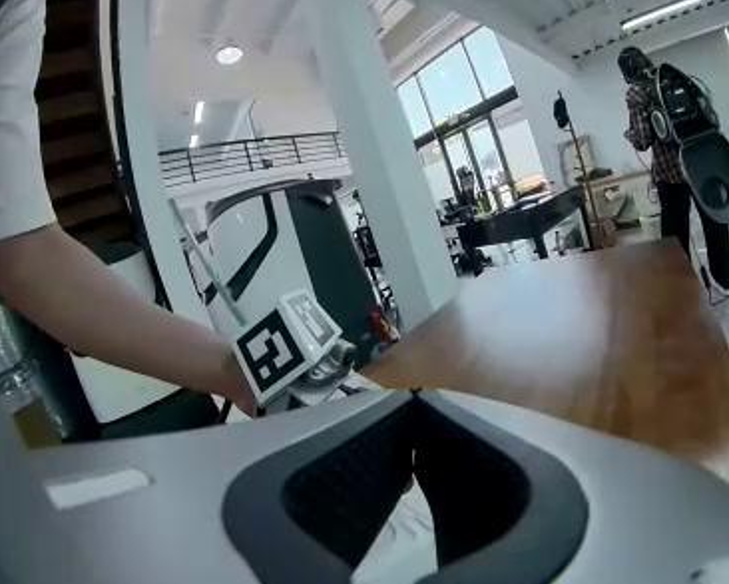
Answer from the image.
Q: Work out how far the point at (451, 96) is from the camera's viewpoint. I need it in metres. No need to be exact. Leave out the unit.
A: 5.64
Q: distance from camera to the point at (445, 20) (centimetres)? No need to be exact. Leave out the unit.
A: 457
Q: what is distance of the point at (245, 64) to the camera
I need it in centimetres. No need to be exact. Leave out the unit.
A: 529
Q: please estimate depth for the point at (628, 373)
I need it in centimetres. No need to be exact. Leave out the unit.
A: 28
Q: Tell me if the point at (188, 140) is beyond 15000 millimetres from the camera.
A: No.
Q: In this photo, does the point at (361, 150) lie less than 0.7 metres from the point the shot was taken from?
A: No.
